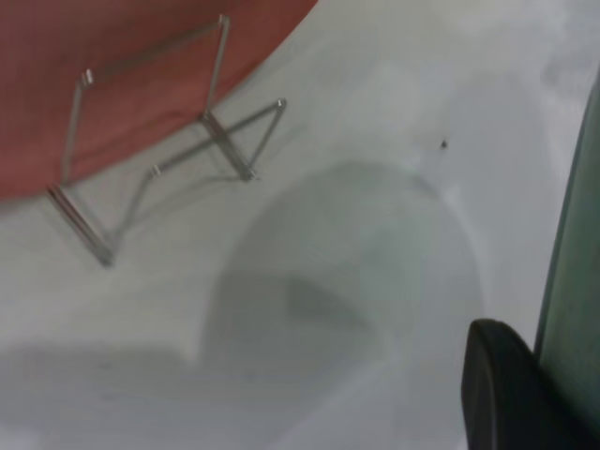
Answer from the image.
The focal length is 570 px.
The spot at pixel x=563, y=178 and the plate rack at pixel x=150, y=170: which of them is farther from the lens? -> The spot at pixel x=563, y=178, it's more distant.
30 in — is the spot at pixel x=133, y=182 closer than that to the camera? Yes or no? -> yes
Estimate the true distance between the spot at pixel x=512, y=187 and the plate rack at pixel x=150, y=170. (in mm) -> 225 mm or so.
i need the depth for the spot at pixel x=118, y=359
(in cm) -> 26.6 cm, roughly.
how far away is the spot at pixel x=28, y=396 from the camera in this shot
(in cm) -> Looks like 25.1 cm.
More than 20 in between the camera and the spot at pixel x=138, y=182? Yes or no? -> no
